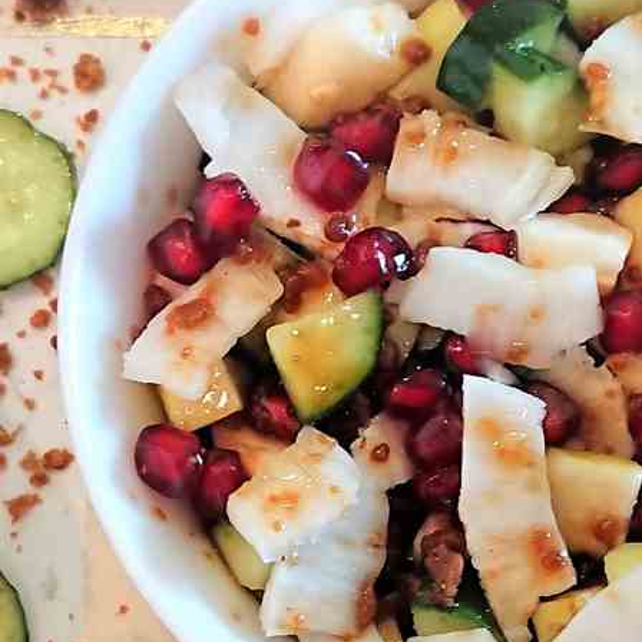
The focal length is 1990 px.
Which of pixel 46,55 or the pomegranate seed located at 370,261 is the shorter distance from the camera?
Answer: The pomegranate seed located at 370,261
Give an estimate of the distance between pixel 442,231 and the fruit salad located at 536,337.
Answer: 2.3 cm
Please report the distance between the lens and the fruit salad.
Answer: 29.7 cm
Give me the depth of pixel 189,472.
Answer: 29.7 cm
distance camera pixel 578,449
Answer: 29.8 cm
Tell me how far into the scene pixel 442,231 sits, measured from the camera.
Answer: 30.4 cm
